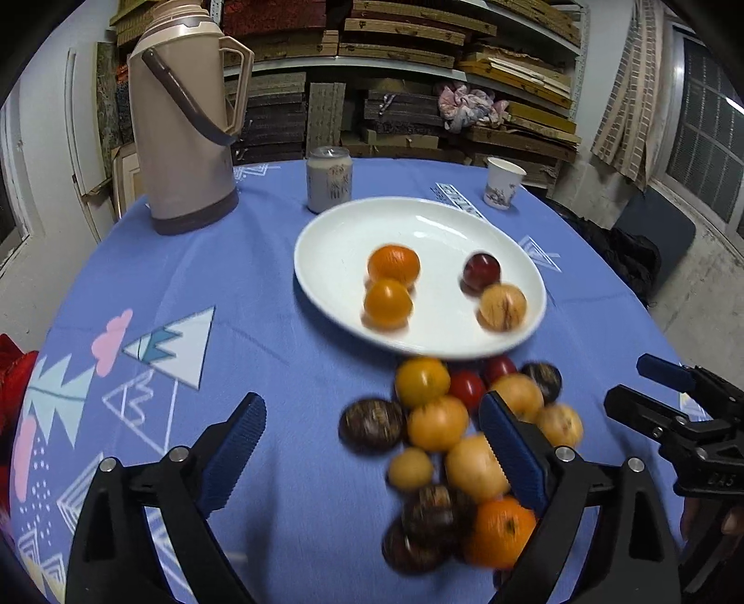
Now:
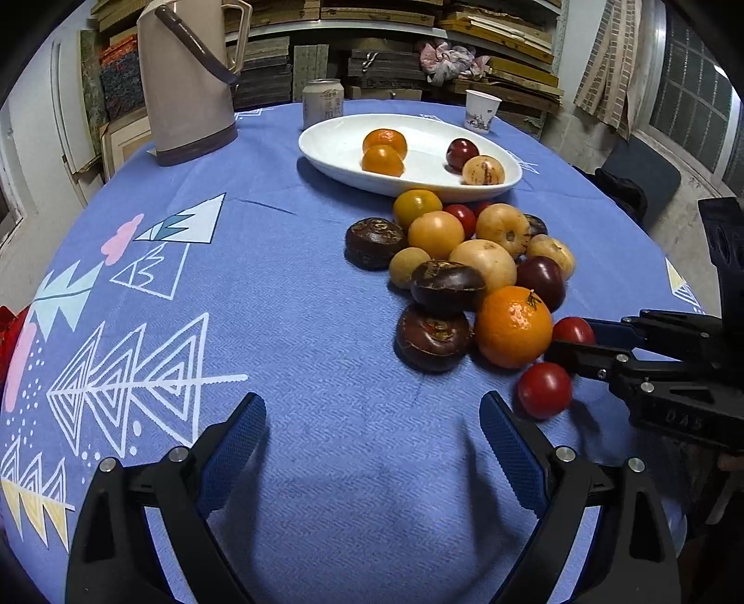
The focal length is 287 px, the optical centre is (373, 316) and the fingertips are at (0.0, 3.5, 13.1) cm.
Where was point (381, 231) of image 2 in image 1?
[378, 420]
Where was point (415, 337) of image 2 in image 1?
[401, 556]
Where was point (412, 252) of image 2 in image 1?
[409, 460]
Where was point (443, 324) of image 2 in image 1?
[428, 550]
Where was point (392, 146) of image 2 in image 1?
[401, 279]
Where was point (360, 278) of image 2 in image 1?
[354, 466]
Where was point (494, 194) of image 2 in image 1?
[511, 347]
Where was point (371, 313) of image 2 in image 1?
[363, 511]
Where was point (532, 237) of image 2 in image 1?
[543, 412]
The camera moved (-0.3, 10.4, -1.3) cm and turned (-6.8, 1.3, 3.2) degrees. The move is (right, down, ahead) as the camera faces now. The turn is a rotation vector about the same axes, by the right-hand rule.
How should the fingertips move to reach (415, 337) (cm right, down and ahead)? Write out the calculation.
In image 1: (401, 556)
Lens distortion: too large to triangulate
Estimated depth ≈ 14.1 cm
Right of the camera = (x − centre x) × depth / focal length = (415 − 373) × 14.1 / 287 = 2.1 cm
Down from the camera = (y − centre y) × depth / focal length = (337 − 316) × 14.1 / 287 = 1.0 cm
From the fingertips = (right, down, depth) − fingertips = (2.1, 1.0, 14.1) − (0.0, 3.5, 13.1) = (2.1, -2.5, 1.0) cm
Between the fingers? no
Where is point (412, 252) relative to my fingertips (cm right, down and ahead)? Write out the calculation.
In image 1: (409, 460)
Lens distortion: too large to triangulate
Estimated depth ≈ 17.1 cm
Right of the camera = (x − centre x) × depth / focal length = (412 − 373) × 17.1 / 287 = 2.3 cm
Down from the camera = (y − centre y) × depth / focal length = (252 − 316) × 17.1 / 287 = -3.8 cm
From the fingertips = (right, down, depth) − fingertips = (2.3, -3.8, 17.1) − (0.0, 3.5, 13.1) = (2.3, -7.3, 4.0) cm
Between the fingers? no
